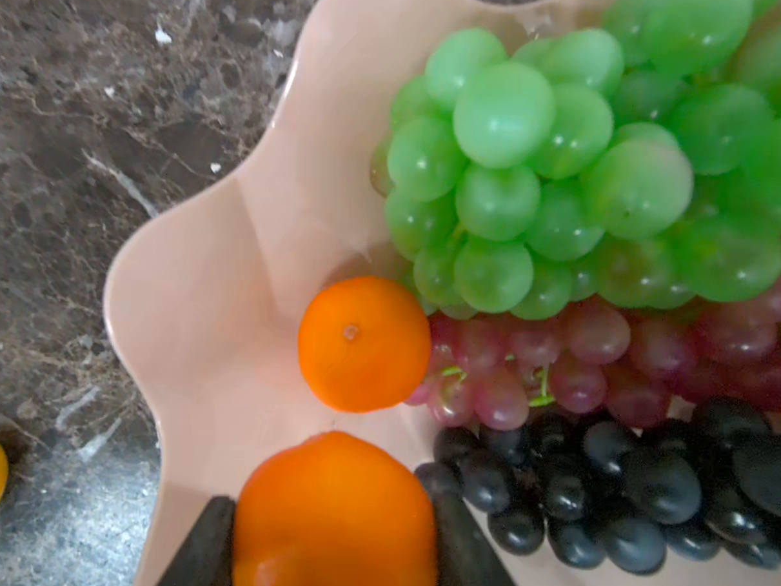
### Need the vertical delta between the gripper's pointing axis and the fruit bowl at (201, 304) in end-effector coordinates. Use cm. Return JSON. Use signs: + is up.
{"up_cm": 2.0}

### What forward advance puts the fingertips level with the fruit bowl at (201, 304)? Use cm. Return JSON.
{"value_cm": 5.2}

### What is the Euclidean distance from the gripper fingertips to the orange tangerine at (335, 557)? Use cm. Return JSON.
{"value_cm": 1.9}

